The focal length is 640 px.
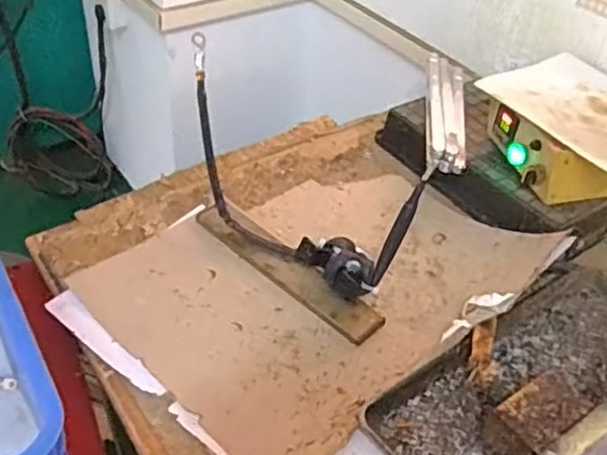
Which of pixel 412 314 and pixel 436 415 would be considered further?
pixel 412 314

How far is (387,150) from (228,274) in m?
0.392

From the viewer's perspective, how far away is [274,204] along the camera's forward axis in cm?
96.1

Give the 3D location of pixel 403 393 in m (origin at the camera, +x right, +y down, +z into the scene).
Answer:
(0.107, 0.178, 0.691)

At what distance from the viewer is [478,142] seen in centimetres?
101.1

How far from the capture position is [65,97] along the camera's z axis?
6.800ft

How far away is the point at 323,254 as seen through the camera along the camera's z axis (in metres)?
0.807

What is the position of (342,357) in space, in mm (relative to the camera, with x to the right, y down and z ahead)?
(45, 152, 755)

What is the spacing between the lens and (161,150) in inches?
67.59

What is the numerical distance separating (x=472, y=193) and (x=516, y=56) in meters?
0.315

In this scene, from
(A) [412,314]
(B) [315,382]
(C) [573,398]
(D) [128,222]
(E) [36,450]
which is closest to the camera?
(E) [36,450]

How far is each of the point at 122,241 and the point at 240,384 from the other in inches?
11.24

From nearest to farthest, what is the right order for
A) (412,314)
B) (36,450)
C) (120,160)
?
(36,450) < (412,314) < (120,160)

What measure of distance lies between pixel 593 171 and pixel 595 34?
0.270 m

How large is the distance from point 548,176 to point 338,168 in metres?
0.325

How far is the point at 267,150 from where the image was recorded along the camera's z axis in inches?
40.81

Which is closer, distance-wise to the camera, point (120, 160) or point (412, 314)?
point (412, 314)

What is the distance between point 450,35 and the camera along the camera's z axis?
122.8 centimetres

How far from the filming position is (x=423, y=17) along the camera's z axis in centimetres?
129.6

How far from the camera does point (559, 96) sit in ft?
3.040

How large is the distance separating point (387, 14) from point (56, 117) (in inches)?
48.81

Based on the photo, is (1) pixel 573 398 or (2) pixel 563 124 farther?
(2) pixel 563 124

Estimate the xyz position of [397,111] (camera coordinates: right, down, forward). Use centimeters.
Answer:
(15.5, -19.0, 106.0)
